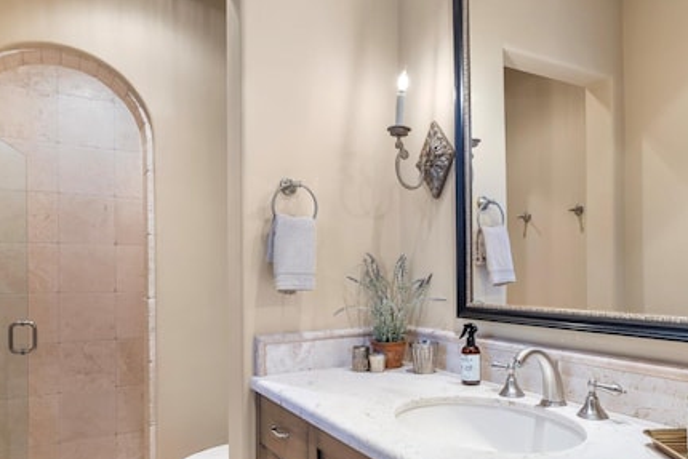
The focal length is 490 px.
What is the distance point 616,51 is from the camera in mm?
1146

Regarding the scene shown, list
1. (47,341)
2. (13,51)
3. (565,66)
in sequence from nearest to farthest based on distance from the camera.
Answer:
1. (565,66)
2. (13,51)
3. (47,341)

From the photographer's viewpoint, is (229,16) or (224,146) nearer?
(229,16)

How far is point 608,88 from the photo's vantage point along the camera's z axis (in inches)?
45.9

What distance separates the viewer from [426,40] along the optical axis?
1.82 metres

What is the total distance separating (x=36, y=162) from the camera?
3012 mm

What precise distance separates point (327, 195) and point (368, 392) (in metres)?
0.73

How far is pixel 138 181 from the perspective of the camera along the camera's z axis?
3226 mm

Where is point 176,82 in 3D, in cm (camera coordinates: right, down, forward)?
(-79, -71, 253)

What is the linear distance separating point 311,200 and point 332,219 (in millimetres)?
103

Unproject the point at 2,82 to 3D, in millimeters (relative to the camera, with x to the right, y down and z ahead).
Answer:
(-1857, -798, 2977)

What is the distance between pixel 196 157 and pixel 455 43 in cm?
145

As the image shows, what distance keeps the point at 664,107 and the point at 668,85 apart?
0.05 meters

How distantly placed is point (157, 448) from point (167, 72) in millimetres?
1787

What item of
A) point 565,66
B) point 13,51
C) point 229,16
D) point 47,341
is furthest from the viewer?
point 47,341

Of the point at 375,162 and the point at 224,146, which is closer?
the point at 375,162

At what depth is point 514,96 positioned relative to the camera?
1.44 meters

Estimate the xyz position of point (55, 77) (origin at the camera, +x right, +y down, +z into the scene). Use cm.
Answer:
(-165, -87, 309)

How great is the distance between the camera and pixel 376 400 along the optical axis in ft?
4.14

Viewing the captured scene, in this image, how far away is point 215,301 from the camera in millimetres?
2553

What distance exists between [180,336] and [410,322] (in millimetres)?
1225

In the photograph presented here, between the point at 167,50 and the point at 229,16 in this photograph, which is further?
the point at 167,50

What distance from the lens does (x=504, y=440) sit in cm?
119
